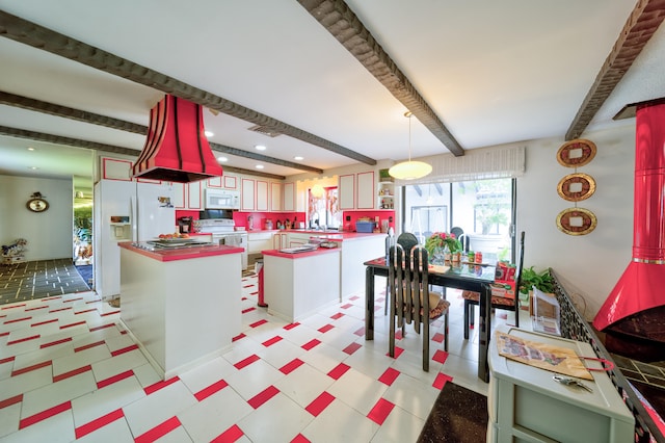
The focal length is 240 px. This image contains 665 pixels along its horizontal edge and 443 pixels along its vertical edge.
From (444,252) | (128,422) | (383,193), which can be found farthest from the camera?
(383,193)

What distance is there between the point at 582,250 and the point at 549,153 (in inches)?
56.4

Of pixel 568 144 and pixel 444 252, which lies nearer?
pixel 444 252

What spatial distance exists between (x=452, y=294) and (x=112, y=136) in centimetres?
569

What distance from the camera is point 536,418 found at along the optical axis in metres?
0.89

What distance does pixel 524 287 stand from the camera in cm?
345

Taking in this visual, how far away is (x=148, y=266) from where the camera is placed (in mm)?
2125

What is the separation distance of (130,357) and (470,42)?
366 cm

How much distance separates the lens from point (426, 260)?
1.94m

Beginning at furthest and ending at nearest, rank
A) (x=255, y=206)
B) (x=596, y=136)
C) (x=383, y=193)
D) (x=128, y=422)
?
(x=255, y=206) → (x=383, y=193) → (x=596, y=136) → (x=128, y=422)

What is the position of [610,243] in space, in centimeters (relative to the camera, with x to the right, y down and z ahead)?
(365, 29, 319)

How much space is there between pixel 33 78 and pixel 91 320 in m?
2.58

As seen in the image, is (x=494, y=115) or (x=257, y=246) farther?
(x=257, y=246)

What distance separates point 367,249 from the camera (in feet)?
13.8

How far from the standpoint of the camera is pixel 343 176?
5.63 m

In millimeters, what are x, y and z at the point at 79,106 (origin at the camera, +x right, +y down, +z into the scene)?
(-2661, -1208, 2553)

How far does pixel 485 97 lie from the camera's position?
2371 mm

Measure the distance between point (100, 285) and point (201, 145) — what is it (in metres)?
3.13

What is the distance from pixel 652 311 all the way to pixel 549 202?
1757mm

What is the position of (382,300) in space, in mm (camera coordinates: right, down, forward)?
(760, 1183, 3660)

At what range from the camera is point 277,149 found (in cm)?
429

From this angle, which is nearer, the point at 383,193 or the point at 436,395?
the point at 436,395

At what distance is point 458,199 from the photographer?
17.4 feet
